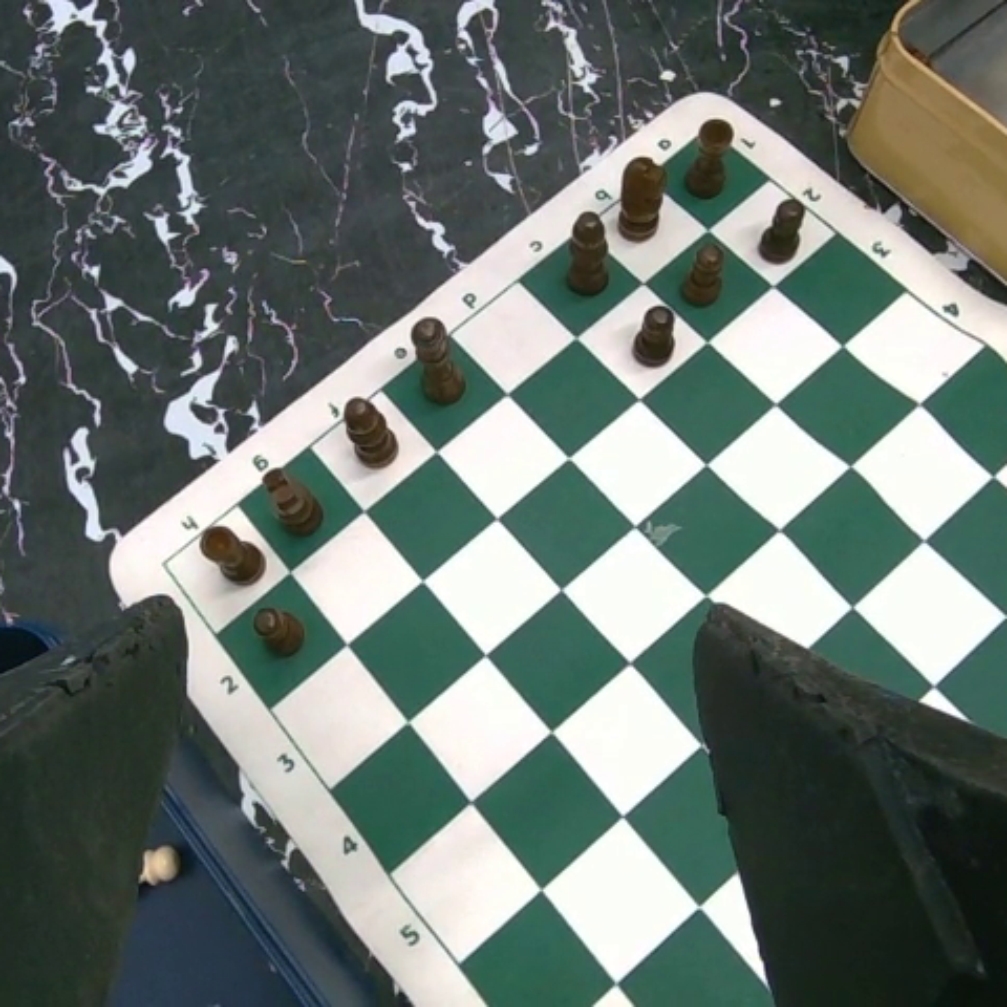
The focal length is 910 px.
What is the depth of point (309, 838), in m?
0.319
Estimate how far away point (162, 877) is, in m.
0.312
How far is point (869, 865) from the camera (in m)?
0.087
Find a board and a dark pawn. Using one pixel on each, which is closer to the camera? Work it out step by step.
Board: pixel (865, 473), depth ≈ 33.6 cm
Dark pawn: pixel (705, 177), depth ≈ 37.4 cm
Compare the depths: 33.6 < 37.4
Answer: board
